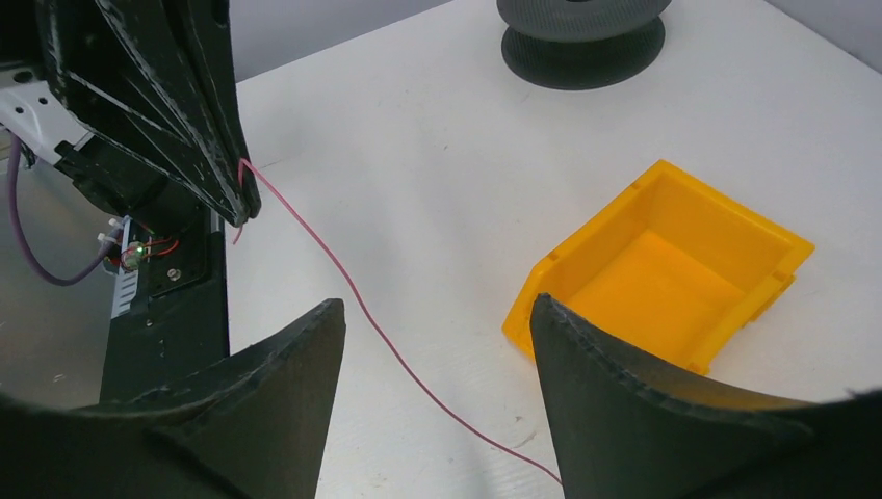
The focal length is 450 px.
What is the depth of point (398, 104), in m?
0.573
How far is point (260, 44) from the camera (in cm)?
68.4
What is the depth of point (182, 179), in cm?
18.9
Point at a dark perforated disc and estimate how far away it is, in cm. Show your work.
Pixel: (565, 67)
Opposite edges: (505, 61), (659, 51)
Size in pixels = sqrt((659 - 505)^2 + (61 - 51)^2) = 154 px
Real size ≈ 18.0 cm
Depth = focal length * real size / size in pixels = 450 * 18.0 / 154 = 52.6 cm
